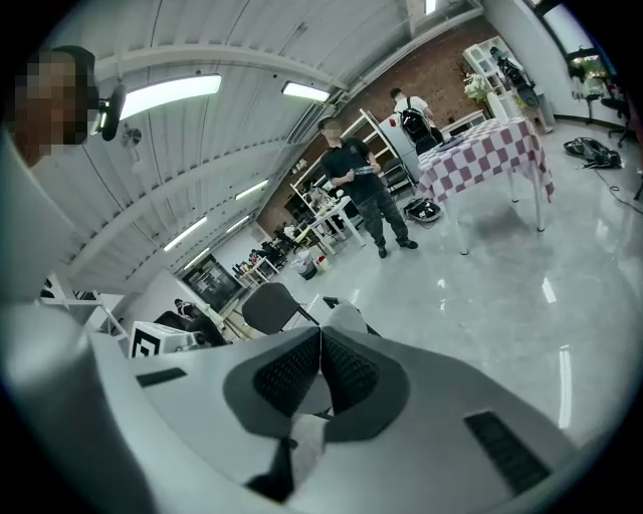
Q1. What's the length of the vector from point (x=191, y=315) to point (x=388, y=242)?
A: 29 feet
B: 16 feet
A1. B: 16 feet

Q2. which is deeper point (x=197, y=172) or point (x=290, y=300)
A: point (x=290, y=300)
B: point (x=197, y=172)
A2. B: point (x=197, y=172)

Q3. Point (x=197, y=172) from point (x=290, y=300), distance?
A: 9 feet
B: 17 feet
A3. A: 9 feet

Q4. Range to point (x=188, y=277)?
A: 4 feet
B: 13 feet
C: 7 feet
D: 2 feet
A4. B: 13 feet

Q5. Which object lies further away from the lens, point (x=191, y=315) or point (x=461, y=270)?
A: point (x=191, y=315)
B: point (x=461, y=270)
A5. A: point (x=191, y=315)

Q6. Nearer to camera: point (x=388, y=242), or point (x=293, y=289)?
A: point (x=388, y=242)
B: point (x=293, y=289)
A6. A: point (x=388, y=242)

